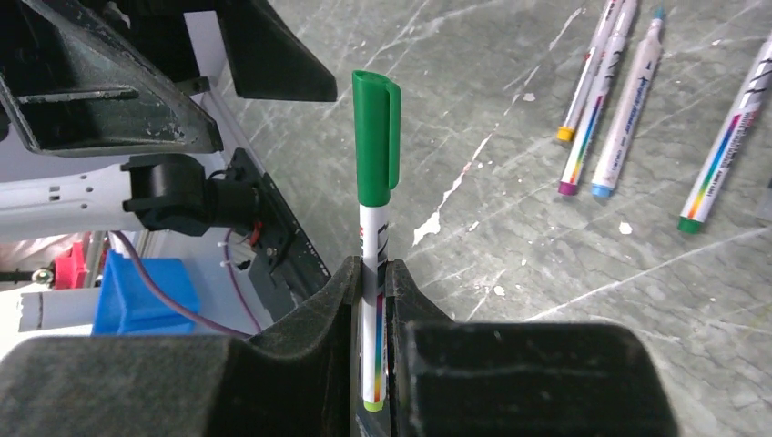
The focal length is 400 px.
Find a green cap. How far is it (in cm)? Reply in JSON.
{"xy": [376, 91], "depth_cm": 11.5}
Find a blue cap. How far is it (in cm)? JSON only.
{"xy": [602, 191], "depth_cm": 23.8}
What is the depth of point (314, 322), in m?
0.086
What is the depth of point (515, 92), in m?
0.291
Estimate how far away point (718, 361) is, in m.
0.203
